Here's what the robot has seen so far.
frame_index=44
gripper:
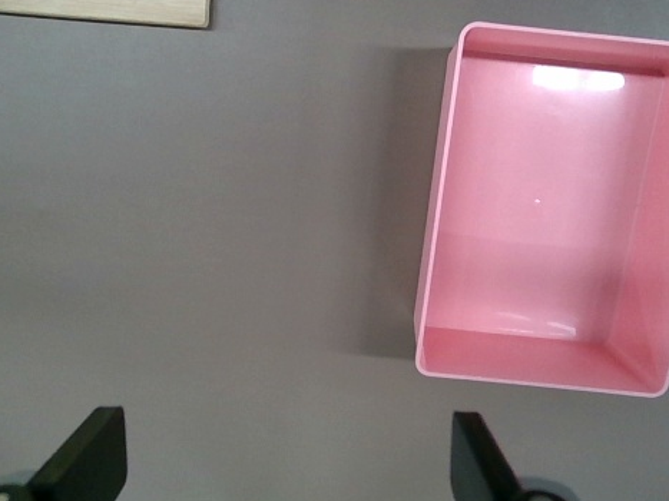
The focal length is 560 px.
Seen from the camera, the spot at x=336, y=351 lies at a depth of 24.9in.
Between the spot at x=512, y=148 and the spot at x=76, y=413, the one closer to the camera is the spot at x=512, y=148.
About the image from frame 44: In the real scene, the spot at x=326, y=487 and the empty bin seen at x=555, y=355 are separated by 12.2in, point to point.
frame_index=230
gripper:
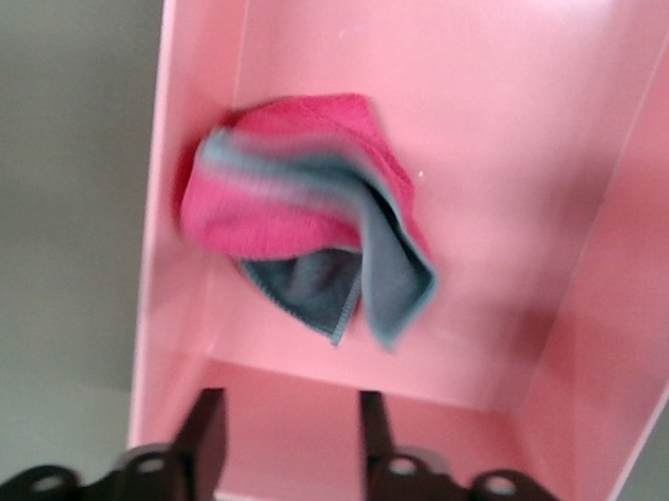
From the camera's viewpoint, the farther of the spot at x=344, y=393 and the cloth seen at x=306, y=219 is the spot at x=344, y=393.
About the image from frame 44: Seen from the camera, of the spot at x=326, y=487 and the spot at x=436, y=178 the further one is the spot at x=326, y=487.
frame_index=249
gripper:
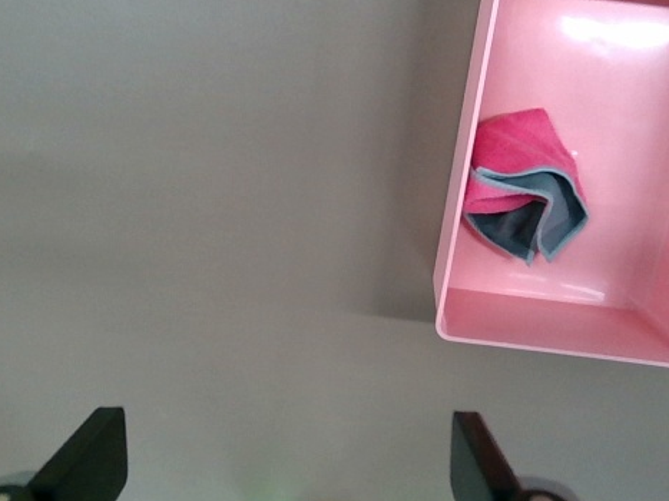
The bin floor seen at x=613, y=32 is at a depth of 19.4in.
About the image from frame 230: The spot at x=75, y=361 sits 14.8in from the camera.
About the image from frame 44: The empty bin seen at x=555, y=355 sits 23.0in from the camera.
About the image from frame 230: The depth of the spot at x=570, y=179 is 12.4in.
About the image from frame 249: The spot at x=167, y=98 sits 20.8in from the camera.
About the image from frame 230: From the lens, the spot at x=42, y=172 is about 12.8in away.
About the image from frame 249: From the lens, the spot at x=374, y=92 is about 20.4in away.
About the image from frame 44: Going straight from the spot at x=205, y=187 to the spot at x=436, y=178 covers 9.6in.
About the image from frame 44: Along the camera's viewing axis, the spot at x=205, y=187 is 23.3in out.
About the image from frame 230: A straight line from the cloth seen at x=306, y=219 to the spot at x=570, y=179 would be 6.1in long.
